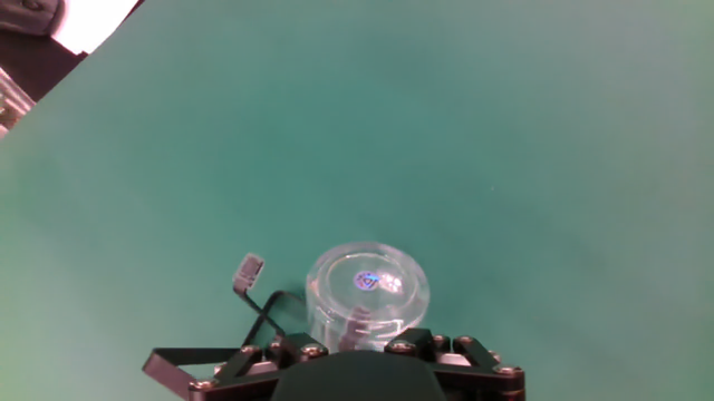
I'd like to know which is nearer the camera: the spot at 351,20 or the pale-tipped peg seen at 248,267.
pale-tipped peg seen at 248,267
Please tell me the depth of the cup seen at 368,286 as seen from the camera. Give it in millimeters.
294
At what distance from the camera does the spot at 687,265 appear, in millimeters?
398
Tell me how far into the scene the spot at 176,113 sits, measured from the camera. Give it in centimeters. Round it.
50
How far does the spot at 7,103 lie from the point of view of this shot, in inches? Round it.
20
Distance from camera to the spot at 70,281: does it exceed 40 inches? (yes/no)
No.
